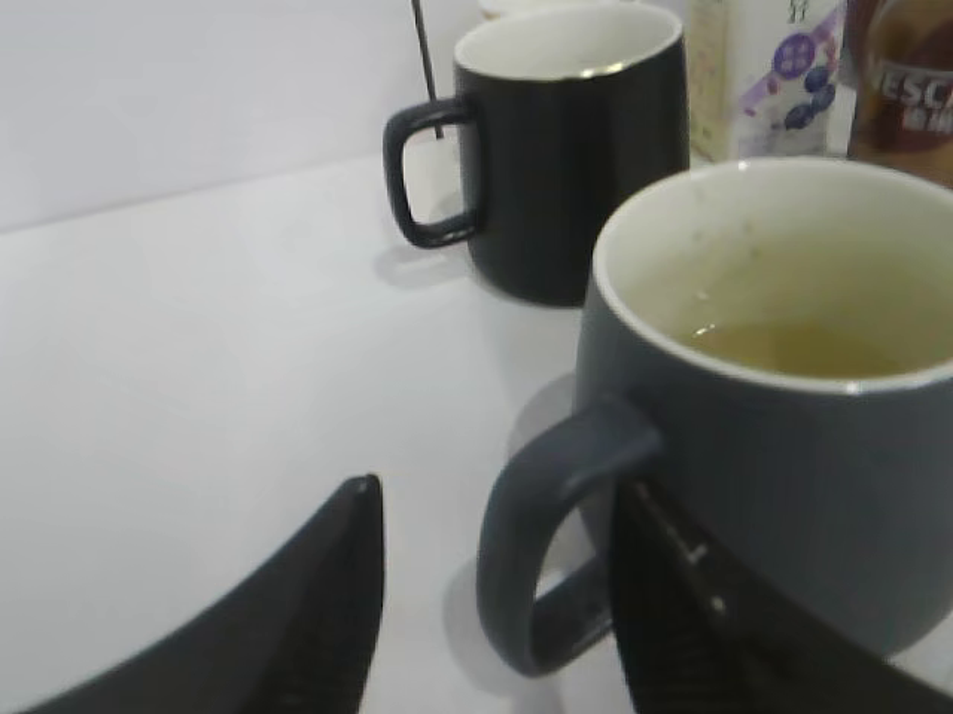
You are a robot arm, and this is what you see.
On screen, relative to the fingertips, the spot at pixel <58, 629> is lower.
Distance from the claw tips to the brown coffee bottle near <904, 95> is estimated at 9.1 in.
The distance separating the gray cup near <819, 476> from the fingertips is 2.2 in.
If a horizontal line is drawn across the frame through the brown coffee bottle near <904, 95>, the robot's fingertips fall below it.
